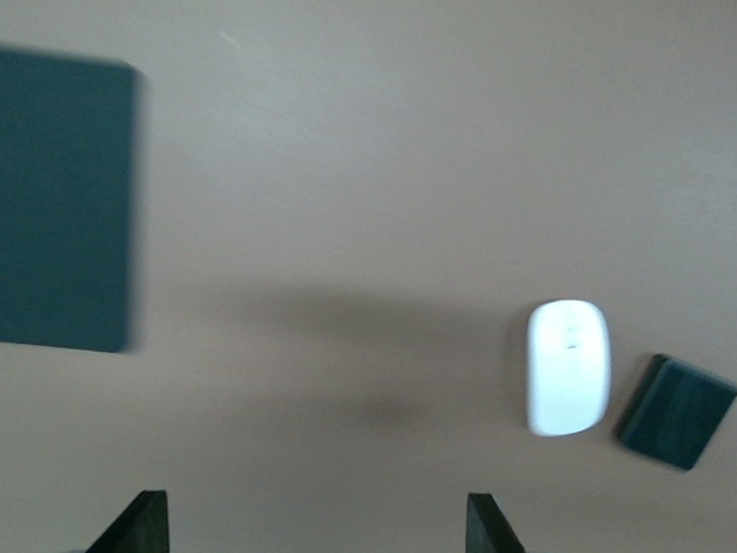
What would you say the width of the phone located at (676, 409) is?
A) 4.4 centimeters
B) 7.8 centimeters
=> B)
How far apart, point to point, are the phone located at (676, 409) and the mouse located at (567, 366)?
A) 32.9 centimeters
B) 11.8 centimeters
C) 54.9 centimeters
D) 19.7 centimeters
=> B)
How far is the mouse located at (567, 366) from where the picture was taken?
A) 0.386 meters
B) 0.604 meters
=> A)
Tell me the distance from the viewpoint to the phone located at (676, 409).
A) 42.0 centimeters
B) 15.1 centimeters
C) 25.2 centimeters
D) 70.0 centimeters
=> A)
